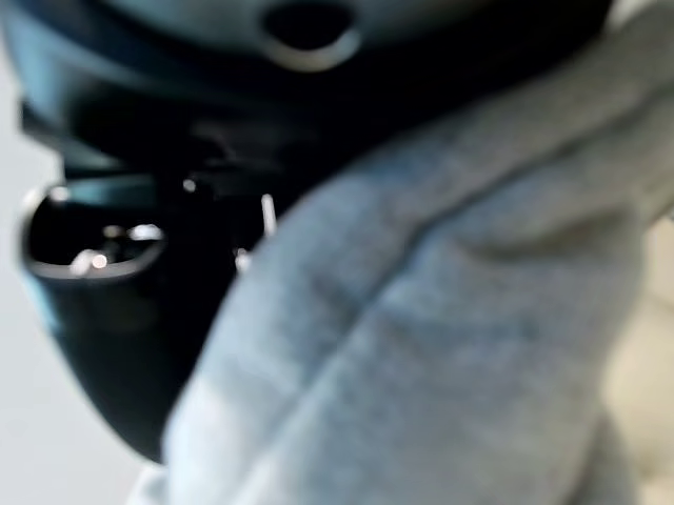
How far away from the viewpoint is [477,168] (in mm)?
55

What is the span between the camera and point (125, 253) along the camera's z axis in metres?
0.055

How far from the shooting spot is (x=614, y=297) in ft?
0.187

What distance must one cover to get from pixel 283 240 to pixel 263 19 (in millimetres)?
34

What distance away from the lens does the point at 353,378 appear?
0.055 metres

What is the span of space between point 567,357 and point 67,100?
0.088 m

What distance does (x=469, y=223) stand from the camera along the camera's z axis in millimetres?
56

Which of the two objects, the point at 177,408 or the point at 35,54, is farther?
the point at 177,408

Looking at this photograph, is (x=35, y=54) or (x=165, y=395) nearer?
(x=35, y=54)

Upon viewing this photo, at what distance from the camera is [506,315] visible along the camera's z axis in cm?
5.6

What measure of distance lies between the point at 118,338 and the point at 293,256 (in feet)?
0.111

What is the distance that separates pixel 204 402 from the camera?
0.061 metres

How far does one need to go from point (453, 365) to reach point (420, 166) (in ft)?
0.115

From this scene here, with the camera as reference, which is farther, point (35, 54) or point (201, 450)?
point (201, 450)

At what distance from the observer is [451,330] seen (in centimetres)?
5.6

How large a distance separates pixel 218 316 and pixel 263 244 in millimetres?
17

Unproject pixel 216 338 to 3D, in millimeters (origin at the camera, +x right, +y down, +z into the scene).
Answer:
(-23, 15, 62)

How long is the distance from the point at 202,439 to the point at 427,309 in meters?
0.050

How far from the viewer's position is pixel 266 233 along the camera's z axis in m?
0.081

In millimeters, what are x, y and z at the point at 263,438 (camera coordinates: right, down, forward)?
(-13, 32, 58)

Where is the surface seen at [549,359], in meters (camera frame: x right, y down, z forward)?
(0.037, 0.017, 0.055)
